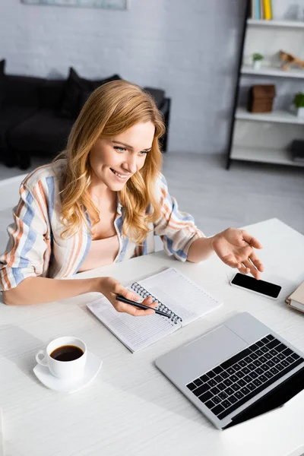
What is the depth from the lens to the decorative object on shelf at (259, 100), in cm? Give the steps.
Edge pixels: (261, 84), (261, 113)
Actual size parallel to the image plane: about 22.8 cm
Size in the image = 113 - 84 = 29 px
Focal length: about 460 px
Distance from the camera = focal length * actual size / size in the image = 460 * 22.8 / 29 = 361.7 cm
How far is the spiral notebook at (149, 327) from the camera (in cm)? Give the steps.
Edge pixels: (86, 305), (218, 303)
Actual size parallel to the image plane: about 34.7 cm
Size in the image = sqrt((218 - 86)^2 + (305 - 303)^2) = 132 px
Distance from the camera = focal length * actual size / size in the image = 460 * 34.7 / 132 = 120.9 cm
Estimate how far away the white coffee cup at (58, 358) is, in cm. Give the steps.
Edge pixels: (35, 358), (86, 358)
Actual size parallel to the image plane: about 10.8 cm
Size in the image = 86 - 35 = 51 px
Distance from the camera = focal length * actual size / size in the image = 460 * 10.8 / 51 = 97.4 cm
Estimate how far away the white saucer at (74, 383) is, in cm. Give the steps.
Edge pixels: (36, 378), (102, 363)
Actual size parallel to the image plane: about 14.3 cm
Size in the image = sqrt((102 - 36)^2 + (378 - 363)^2) = 68 px
Distance from the camera = focal length * actual size / size in the image = 460 * 14.3 / 68 = 96.7 cm
